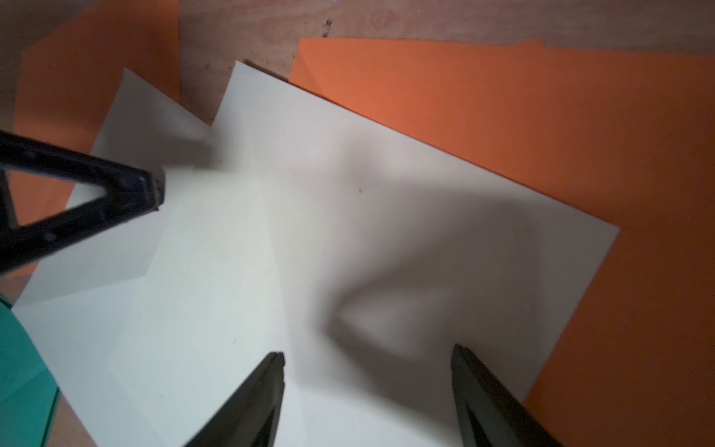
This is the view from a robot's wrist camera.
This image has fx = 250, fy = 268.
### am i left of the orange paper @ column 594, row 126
Yes.

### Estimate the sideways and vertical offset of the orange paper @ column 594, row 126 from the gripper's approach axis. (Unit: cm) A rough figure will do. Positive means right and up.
[8, 8]

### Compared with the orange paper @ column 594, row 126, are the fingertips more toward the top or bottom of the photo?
Bottom.

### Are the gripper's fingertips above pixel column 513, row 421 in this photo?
Yes.

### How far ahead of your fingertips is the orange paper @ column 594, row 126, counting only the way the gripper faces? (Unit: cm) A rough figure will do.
3

